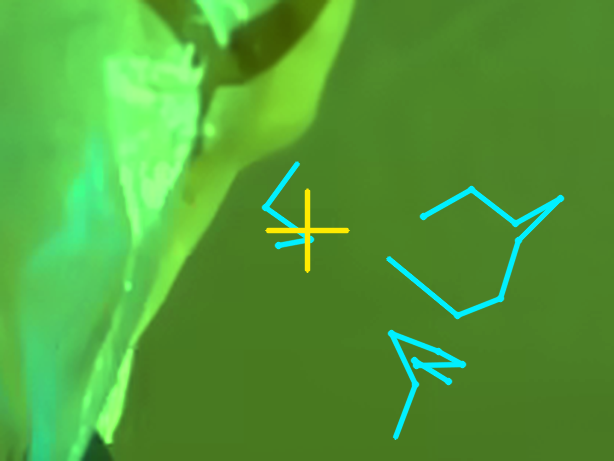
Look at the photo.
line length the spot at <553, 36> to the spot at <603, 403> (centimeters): 18.3
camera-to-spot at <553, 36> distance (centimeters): 30.2
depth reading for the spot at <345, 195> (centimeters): 31.6
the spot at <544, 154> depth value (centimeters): 33.2
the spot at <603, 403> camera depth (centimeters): 43.0
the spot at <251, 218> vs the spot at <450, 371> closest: spot at <251, 218>
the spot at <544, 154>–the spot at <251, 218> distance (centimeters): 9.6
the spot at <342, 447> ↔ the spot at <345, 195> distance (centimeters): 12.9
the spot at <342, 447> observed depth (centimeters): 40.2
